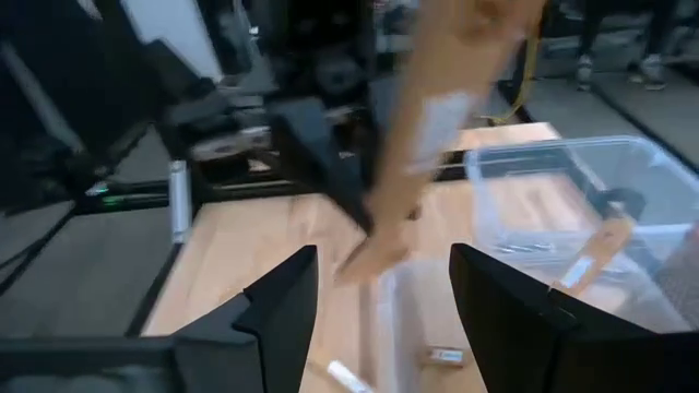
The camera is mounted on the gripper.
Give the depth of pixel 228,149 relative to the camera. (in metres) No need to be exact. Reply in plain English. Somewhere near 0.20 m.
What's the distance from my viewpoint to pixel 57,178? (in metres) No need to be exact. Reply in plain English. Its depth is about 0.67 m.
Give me the depth of pixel 554,83. (in metres) No need to be exact. Reply in plain English. It's roughly 2.90 m from the lens.
Taking pixel 196,109 as the reference, how far behind it is pixel 85,126 in depth? (in metres) No need to be exact. Reply in plain English. The gap is 2.25 m.
What depth would a depth sensor at the camera report for pixel 450,180? (in metres) No need to be exact. Reply in plain English. The depth is 0.71 m.
Give the 3D distance separating pixel 228,149 and pixel 554,83. (in metres) No need to be exact. Reply in plain English. I get 3.33 m.
Quick one: depth of pixel 328,146? (in metres) No need to be exact. Reply in plain English. 0.18 m from the camera.
